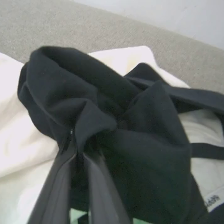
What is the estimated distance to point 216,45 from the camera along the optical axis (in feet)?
1.279

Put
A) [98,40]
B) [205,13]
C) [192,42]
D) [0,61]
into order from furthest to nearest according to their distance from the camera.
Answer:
[205,13] > [192,42] > [98,40] > [0,61]

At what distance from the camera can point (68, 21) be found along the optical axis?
10.38 inches

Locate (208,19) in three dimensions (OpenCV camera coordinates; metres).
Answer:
(0.200, -0.195, 0.358)

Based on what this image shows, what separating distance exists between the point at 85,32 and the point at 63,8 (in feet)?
0.339

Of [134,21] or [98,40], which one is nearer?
[98,40]

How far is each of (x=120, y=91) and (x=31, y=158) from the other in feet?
0.308

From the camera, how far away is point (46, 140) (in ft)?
0.403

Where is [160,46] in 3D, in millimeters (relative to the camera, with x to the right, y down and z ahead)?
(73, -102, 257)

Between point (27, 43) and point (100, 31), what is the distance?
0.120 metres

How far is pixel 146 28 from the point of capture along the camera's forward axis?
0.286 m

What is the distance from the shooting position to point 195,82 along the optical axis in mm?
221

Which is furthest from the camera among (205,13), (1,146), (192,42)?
(205,13)

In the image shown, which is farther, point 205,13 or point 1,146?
point 205,13

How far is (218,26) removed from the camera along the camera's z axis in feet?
1.185

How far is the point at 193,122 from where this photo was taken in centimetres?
17.3

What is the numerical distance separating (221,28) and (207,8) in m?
0.052

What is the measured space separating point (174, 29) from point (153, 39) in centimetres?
17.8

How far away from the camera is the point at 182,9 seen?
0.363 meters

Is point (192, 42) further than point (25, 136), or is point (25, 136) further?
point (192, 42)

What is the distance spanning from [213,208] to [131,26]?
0.891 feet

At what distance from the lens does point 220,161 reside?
16.0 centimetres

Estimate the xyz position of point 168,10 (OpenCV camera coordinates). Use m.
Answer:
(0.126, -0.232, 0.376)
